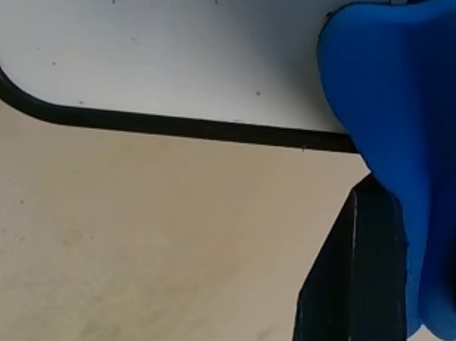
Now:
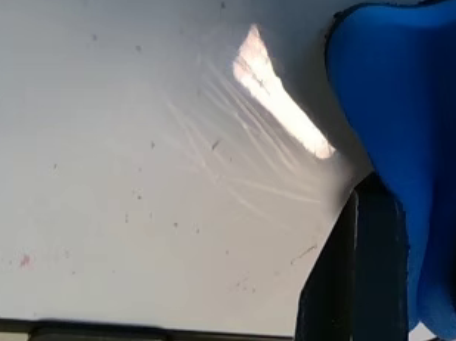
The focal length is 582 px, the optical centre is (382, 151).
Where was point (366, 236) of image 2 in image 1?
on the gripper
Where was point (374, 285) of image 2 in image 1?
on the gripper
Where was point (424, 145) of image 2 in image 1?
moved
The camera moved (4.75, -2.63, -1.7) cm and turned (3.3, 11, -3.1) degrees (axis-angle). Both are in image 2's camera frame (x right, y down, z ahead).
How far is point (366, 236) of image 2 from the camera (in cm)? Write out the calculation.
Match in image 1: it moves with the camera, so can't triangulate
Depth: about 9.6 cm
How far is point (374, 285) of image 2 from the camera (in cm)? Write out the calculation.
Match in image 1: it moves with the camera, so can't triangulate
Depth: about 8.8 cm
